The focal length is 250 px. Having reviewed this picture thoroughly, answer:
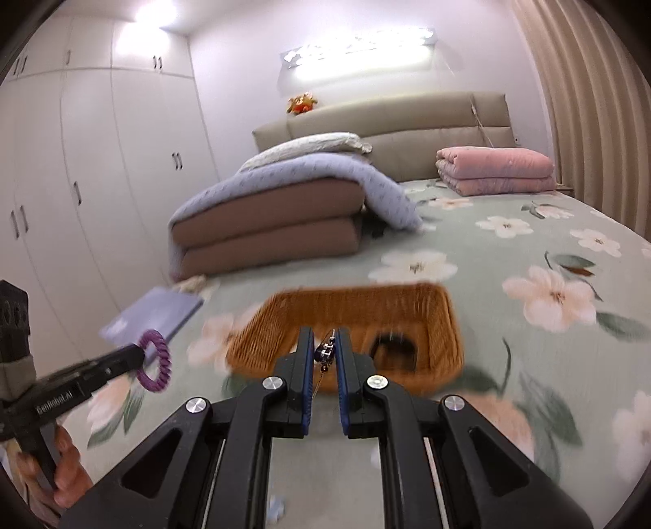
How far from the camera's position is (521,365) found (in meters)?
0.23

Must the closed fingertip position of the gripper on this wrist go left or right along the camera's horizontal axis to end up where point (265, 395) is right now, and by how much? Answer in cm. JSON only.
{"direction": "left", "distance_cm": 2.0}

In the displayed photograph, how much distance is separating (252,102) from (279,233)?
1674 millimetres

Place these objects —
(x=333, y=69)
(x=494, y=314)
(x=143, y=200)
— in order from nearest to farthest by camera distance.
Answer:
(x=494, y=314)
(x=143, y=200)
(x=333, y=69)

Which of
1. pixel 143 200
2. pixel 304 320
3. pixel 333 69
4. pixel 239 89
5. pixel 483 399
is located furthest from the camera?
pixel 239 89

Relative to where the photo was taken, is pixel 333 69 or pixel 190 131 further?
pixel 190 131

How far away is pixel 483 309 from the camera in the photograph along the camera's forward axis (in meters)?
0.35

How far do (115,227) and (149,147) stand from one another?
0.63 meters

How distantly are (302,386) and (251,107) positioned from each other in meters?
2.21

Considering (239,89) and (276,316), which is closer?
(276,316)

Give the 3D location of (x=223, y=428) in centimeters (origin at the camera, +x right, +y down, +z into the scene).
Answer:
(-3.2, 4.9, 6.3)

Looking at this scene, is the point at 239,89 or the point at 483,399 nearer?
the point at 483,399

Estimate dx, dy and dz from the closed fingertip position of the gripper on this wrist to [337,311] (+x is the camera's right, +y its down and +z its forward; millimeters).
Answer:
(20, 31, 282)

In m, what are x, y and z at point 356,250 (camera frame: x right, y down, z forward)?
(0.088, -0.058, 0.685)

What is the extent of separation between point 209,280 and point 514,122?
223.5 cm

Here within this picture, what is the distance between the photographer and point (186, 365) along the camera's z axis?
39.7 centimetres

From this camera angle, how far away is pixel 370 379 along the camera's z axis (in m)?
0.08

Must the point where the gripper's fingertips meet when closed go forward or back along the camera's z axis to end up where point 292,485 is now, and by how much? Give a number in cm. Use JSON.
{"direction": "forward", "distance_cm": 5.8}

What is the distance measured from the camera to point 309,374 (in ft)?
0.28

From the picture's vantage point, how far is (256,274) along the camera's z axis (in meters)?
0.71

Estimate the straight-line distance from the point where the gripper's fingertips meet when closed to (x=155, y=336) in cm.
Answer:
14.0

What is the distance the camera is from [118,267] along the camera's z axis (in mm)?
1043

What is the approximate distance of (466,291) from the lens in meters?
0.41

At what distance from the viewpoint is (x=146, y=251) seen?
4.113ft

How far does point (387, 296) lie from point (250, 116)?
79.40 inches

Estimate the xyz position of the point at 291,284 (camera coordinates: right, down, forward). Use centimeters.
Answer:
(-8.1, 3.2, 60.6)

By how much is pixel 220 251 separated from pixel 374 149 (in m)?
1.26
